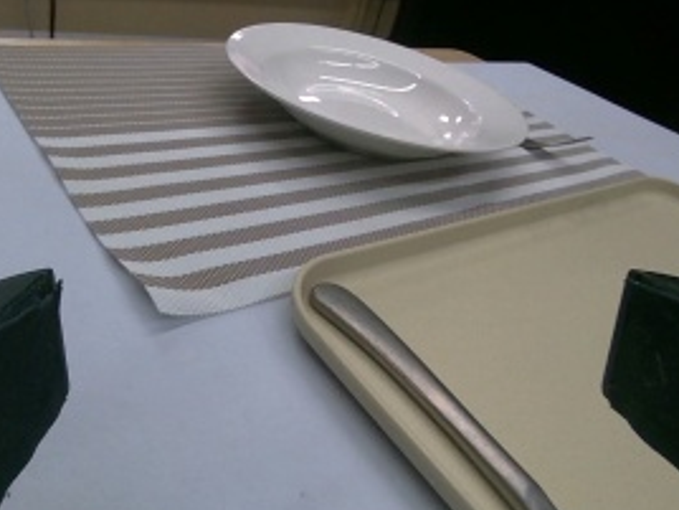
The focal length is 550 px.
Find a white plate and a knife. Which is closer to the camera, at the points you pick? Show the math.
White plate: pixel (388, 102), depth ≈ 42.8 cm
Knife: pixel (348, 313), depth ≈ 21.7 cm
Comparison: 21.7 < 42.8
Answer: knife
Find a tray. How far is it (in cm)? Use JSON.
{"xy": [495, 287], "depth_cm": 26.8}
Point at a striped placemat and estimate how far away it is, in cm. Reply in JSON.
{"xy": [214, 194], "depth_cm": 28.3}
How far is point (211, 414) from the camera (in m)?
0.177
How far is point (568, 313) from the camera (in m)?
0.265
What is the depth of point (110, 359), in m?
0.186
